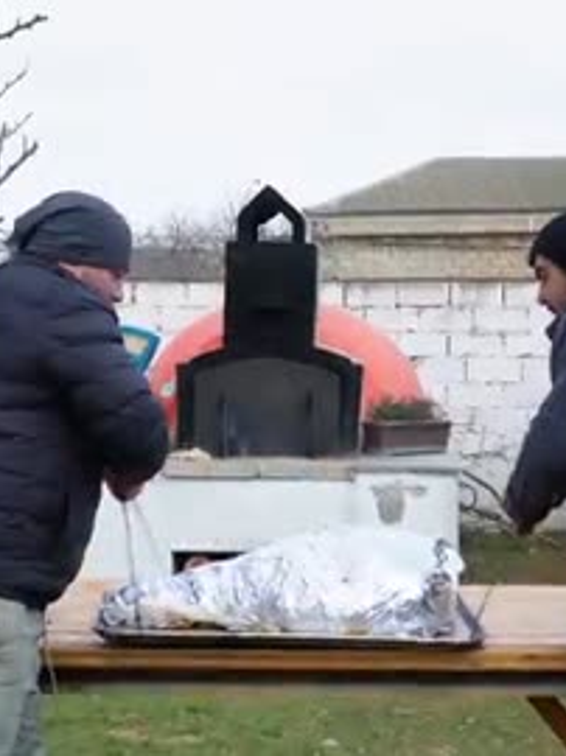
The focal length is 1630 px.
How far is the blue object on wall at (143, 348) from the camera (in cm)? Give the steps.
Edge pixels: (142, 326), (142, 372)
Real size ≈ 26.3 cm
Size in pixels = 372 - 326 = 46 px
Distance from the camera = focal length · real size / size in pixels = 1630 · 26.3 / 46 = 931.9 cm
